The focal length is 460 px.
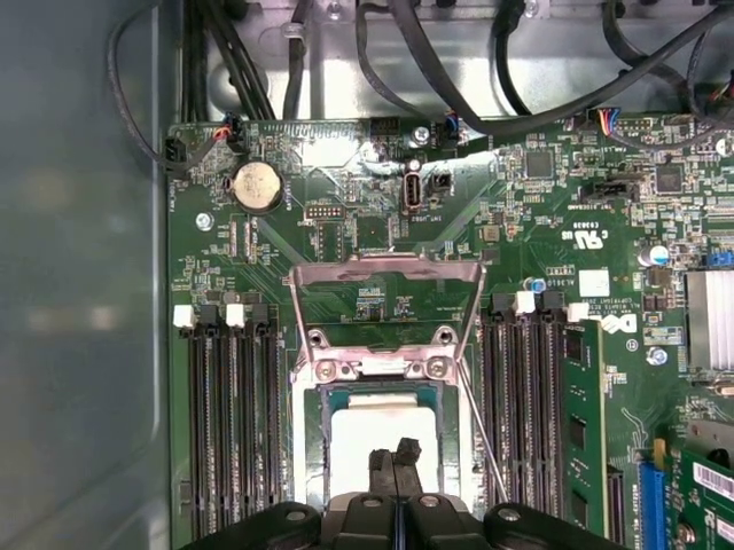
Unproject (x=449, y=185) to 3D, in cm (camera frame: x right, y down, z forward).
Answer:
(3.5, -4.1, 19.2)

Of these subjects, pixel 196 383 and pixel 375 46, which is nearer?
pixel 196 383

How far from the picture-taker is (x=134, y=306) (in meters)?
0.173

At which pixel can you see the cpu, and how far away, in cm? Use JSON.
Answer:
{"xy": [349, 430], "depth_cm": 18.7}

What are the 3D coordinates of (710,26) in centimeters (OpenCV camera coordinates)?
(13.9, -10.2, 18.1)

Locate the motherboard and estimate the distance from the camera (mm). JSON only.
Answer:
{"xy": [344, 228], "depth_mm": 199}

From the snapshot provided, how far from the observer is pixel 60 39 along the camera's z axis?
13.3cm

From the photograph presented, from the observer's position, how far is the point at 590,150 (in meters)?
0.201

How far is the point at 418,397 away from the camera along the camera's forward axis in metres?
0.191

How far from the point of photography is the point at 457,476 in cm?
19.4

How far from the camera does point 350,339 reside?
197mm

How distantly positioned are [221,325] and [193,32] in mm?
142

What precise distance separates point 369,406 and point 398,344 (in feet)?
0.094

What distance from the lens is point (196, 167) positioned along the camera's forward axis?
198 millimetres

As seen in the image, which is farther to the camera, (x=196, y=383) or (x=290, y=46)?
(x=290, y=46)

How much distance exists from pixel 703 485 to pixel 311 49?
0.244m

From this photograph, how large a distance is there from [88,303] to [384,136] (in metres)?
0.132

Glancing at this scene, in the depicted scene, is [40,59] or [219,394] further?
[219,394]

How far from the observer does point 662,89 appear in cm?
21.5
